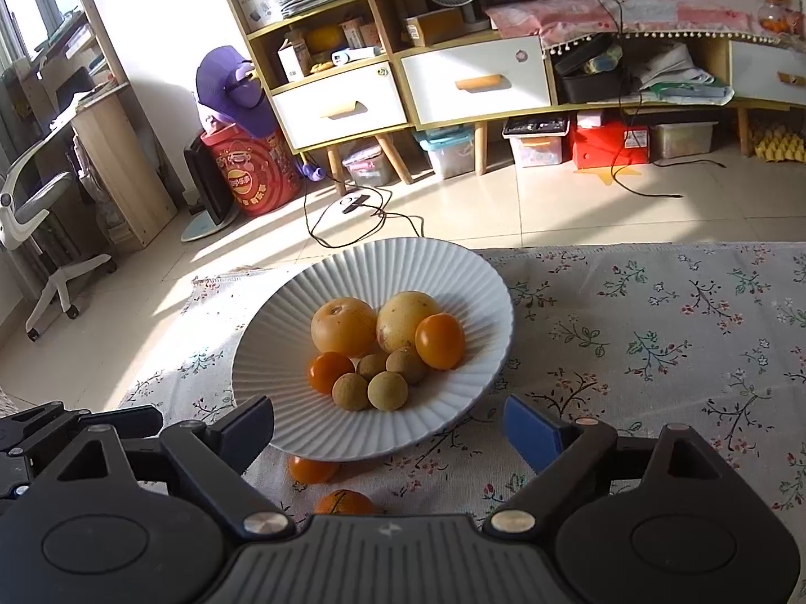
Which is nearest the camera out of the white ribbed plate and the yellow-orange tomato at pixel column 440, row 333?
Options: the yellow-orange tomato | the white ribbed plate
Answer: the yellow-orange tomato
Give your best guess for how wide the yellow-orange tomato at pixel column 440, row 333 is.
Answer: 3.1 cm.
